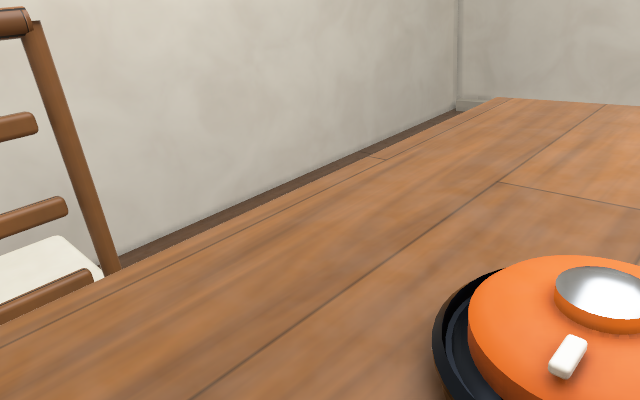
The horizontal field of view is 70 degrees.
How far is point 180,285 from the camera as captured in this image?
0.34 m

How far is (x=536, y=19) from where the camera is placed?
3083 millimetres

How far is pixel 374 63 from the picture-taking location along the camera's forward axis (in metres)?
2.90

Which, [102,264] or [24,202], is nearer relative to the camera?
[102,264]

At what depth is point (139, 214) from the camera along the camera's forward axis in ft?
6.59

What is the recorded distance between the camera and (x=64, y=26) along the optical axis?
1650 mm

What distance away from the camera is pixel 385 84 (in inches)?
119.12

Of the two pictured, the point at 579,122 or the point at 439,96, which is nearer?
the point at 579,122

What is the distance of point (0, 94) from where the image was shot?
5.119 ft

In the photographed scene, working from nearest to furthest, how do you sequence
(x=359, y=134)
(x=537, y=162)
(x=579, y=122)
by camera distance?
1. (x=537, y=162)
2. (x=579, y=122)
3. (x=359, y=134)

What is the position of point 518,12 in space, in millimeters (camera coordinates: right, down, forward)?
(1378, -1302, 3147)

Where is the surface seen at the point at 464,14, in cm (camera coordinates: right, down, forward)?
(109.0, -140.0, 342.0)

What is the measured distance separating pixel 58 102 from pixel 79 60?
1.31m

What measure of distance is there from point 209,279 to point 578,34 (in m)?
3.33

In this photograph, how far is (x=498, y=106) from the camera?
28.74 inches

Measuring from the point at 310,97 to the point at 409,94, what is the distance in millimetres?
977

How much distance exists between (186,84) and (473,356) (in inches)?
79.65

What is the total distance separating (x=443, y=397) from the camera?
22.5cm

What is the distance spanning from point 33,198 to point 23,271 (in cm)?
95.4

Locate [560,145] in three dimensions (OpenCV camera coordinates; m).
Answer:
(0.284, -0.064, 0.535)

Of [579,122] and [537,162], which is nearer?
[537,162]

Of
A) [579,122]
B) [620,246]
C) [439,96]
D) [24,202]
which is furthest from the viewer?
[439,96]

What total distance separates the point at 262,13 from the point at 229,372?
223.3cm
